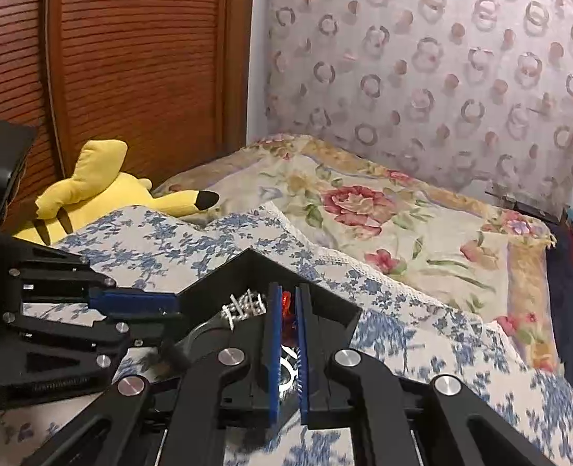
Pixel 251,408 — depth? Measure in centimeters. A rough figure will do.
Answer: 7
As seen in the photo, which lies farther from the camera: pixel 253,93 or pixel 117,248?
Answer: pixel 253,93
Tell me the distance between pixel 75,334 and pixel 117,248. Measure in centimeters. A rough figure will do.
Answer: 29
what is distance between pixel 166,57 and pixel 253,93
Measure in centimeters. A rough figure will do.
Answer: 136
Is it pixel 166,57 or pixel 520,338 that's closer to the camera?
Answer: pixel 520,338
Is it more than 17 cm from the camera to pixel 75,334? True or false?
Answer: False
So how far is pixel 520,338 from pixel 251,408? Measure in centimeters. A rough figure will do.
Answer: 80
